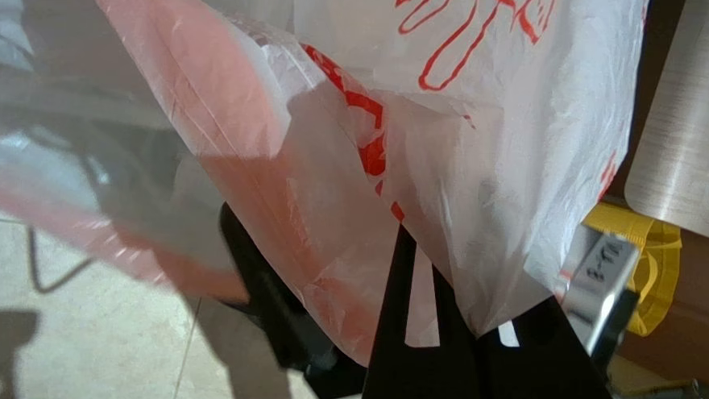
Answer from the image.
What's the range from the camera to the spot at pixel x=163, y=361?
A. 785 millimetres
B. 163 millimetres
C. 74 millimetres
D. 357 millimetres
A
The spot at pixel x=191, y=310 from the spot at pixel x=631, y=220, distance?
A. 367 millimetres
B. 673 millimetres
B
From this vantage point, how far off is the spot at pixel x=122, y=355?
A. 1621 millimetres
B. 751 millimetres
B
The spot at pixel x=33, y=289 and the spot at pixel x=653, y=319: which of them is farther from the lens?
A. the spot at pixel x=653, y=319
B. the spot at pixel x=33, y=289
A
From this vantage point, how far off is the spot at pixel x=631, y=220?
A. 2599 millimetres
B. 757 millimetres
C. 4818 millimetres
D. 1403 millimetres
B
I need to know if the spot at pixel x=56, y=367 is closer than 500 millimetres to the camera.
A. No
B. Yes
A
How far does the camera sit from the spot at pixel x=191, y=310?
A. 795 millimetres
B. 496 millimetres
A
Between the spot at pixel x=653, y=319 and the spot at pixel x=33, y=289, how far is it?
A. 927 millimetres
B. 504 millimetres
A
